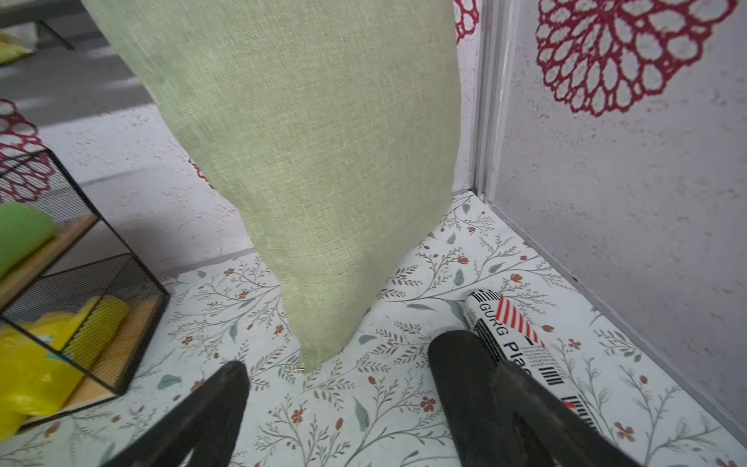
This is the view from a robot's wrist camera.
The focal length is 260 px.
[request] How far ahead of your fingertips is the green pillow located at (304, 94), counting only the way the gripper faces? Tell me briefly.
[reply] Approx. 6.3 in.
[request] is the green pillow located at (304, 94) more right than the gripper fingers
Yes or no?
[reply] No
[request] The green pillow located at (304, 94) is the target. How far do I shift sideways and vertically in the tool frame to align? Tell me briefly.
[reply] Go 2.1 in to the left and 3.3 in up.
